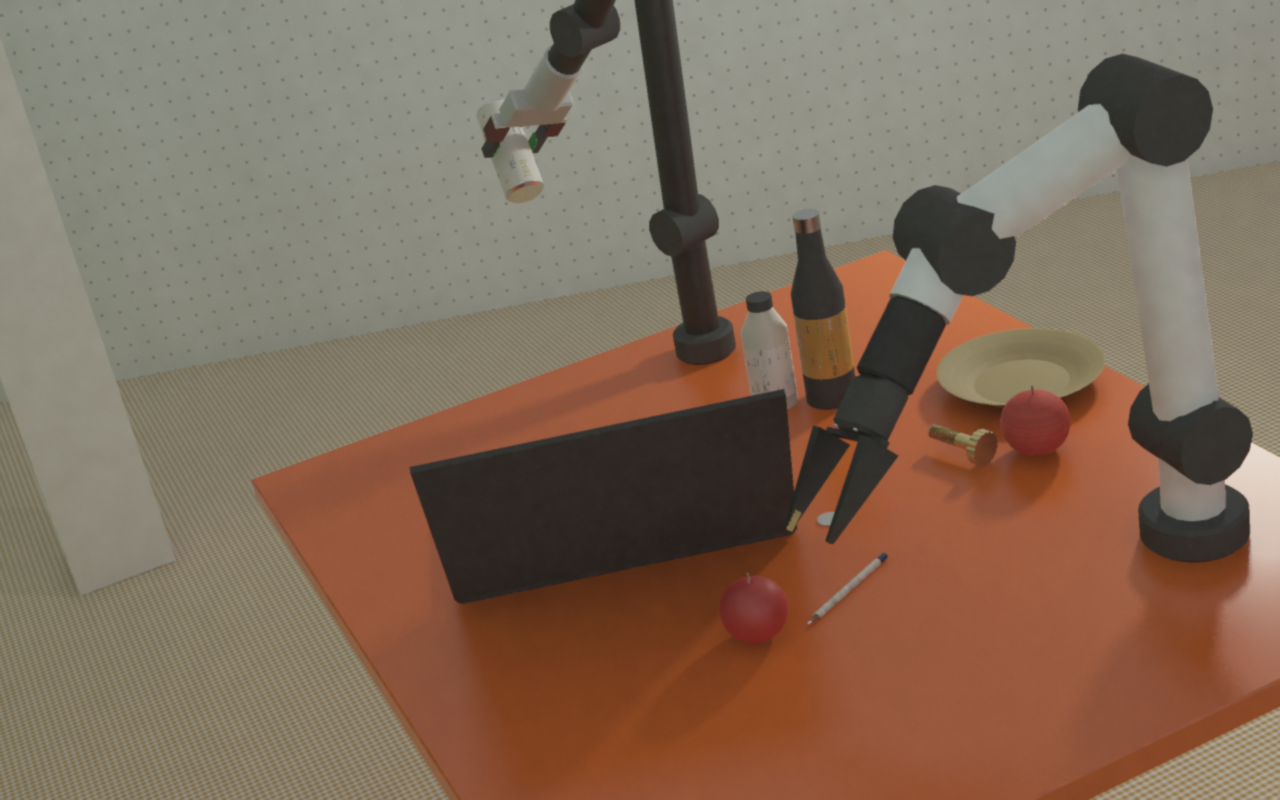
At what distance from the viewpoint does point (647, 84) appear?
2.190m

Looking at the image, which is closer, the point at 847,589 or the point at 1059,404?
the point at 847,589

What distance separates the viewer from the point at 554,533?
1.874m

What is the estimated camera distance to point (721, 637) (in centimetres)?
180.4

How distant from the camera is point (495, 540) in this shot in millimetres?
1866

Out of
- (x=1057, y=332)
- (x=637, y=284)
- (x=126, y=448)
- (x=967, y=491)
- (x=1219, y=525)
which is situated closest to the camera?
(x=1219, y=525)

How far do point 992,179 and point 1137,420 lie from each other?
0.294m

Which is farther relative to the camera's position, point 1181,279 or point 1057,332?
point 1057,332

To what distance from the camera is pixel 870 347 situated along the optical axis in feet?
5.455

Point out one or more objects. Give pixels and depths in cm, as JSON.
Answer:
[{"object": "pen", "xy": [849, 587], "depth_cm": 183.1}, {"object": "bottle", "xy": [767, 349], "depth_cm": 215.4}]

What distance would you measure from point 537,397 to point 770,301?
1.146 ft

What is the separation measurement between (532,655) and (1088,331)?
2.481 m

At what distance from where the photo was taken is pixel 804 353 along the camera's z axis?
2.154 meters

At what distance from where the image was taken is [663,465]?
1.820 meters

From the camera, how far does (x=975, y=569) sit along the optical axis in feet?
6.009

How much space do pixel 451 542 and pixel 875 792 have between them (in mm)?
512

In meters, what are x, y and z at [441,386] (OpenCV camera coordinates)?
(-0.457, -0.031, 4.363)

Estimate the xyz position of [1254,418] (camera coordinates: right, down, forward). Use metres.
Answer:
(1.169, 0.035, 3.603)
